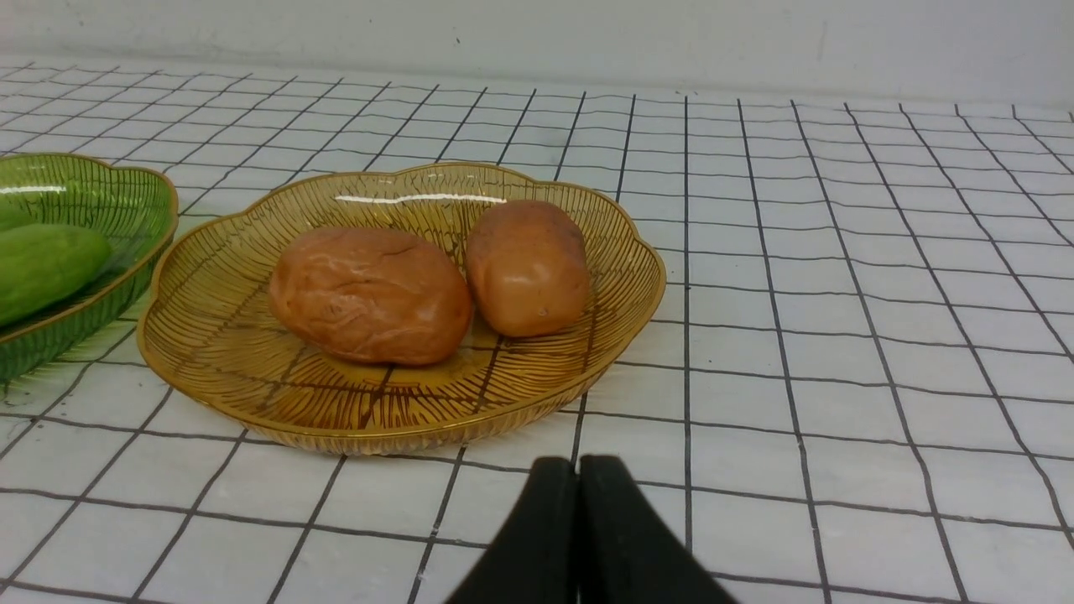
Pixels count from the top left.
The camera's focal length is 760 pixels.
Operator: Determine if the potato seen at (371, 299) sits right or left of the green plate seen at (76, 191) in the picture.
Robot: Right
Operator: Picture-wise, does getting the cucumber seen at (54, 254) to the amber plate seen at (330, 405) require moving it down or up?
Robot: Down
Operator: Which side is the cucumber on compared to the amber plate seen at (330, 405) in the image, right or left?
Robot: Left
